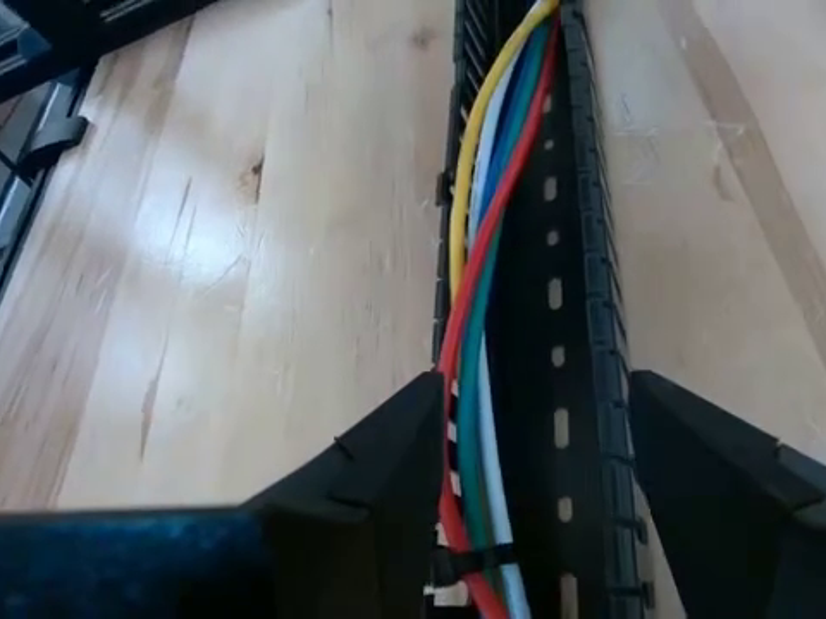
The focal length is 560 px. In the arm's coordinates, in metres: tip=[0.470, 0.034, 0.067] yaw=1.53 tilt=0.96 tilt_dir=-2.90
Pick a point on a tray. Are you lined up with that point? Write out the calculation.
Tray: at (577, 327)
Where the gripper would land if lowered straight down: (621, 489)
Error right in the picture ≈ -0.007 m
Error up in the picture ≈ 0.051 m
Picture right, in the arm's axes = (cos(yaw), sin(yaw)) = (cos(1.53), sin(1.53)) = (0.041, 0.999)
Picture up, in the arm's axes = (-sin(yaw), cos(yaw)) = (-0.999, 0.041)
Move = error right * picture right + error up * picture up = -0.007 * (0.041, 0.999) + 0.051 * (-0.999, 0.041) = (-0.051, -0.005) m
Target = tip + move = (0.470, 0.034) + (-0.051, -0.005) = (0.419, 0.029) m
Distance to move = sqrt((-0.051)^2 + (-0.005)^2) = 0.051 m
Lined up (within 0.02 m)? 0.051 >= 0.02, so no
